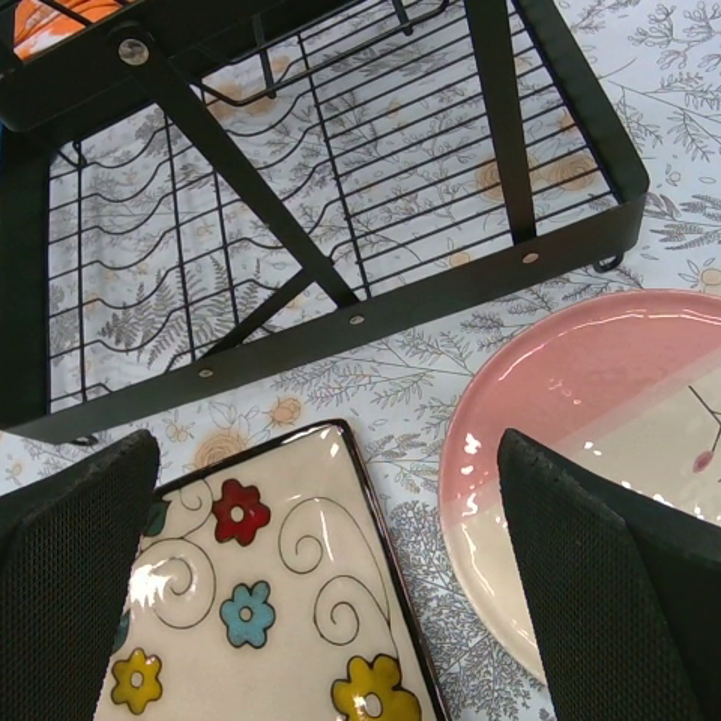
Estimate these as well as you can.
1. how far r the fingers from the pink-and-cream plate at x=672, y=391
Use cm.
From the fingertips, the distance to the pink-and-cream plate at x=672, y=391 comes to 22.8cm.
2. how far forward along the approach axis is the square flowered plate at x=268, y=609 relative to the finger tips
Use cm.
The remaining forward travel before the fingers are even with the square flowered plate at x=268, y=609 is 2.8cm.
3. What is the fingertip distance to the rack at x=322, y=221 (cm)?
From the fingertips, the distance to the rack comes to 29.7cm.
4. For alignment with the square flowered plate at x=268, y=609, would you move the gripper left or right?
To bring the tool in line with the square flowered plate at x=268, y=609, nudge it left.
